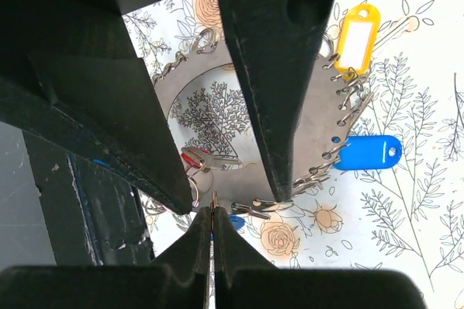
<question>Gripper pointing at the blue-capped key at (366, 152) with under 4.6 centimetres of offset from its axis? Answer in JSON.</question>
<answer>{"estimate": false}</answer>
<question>sideways move needed to align with the yellow tag? Report lengths in cm. Answer in JSON. Positive means right.</question>
<answer>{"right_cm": 9.7}</answer>
<question>Please estimate how far the blue-capped key at (366, 152) lies ahead of the gripper tips along its pointing axis. Report lengths in cm. Answer in JSON.</question>
<answer>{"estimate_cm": 5.2}</answer>
<question>How far must the jaws travel forward to reach the level of the yellow tag? Report lengths in cm. Answer in JSON.</question>
<answer>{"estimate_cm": 12.3}</answer>
